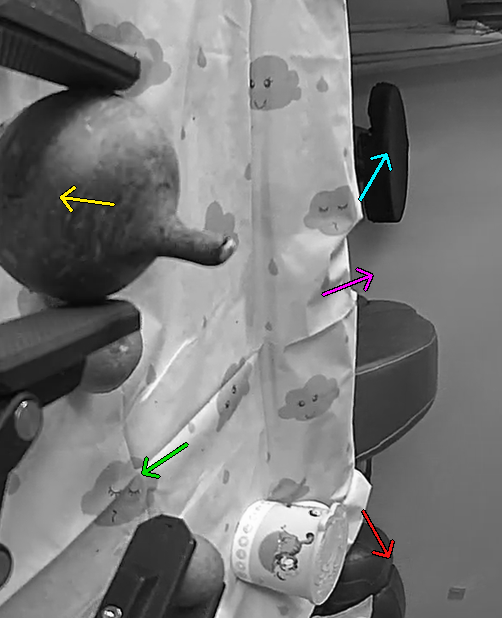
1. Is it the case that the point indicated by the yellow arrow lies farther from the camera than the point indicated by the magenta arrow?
No.
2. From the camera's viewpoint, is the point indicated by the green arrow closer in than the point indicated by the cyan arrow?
Yes.
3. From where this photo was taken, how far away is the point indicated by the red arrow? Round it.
~2.5 m.
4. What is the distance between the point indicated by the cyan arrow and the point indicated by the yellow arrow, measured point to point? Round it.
~2.0 m.
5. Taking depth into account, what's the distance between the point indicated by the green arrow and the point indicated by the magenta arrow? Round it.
~2.4 m.
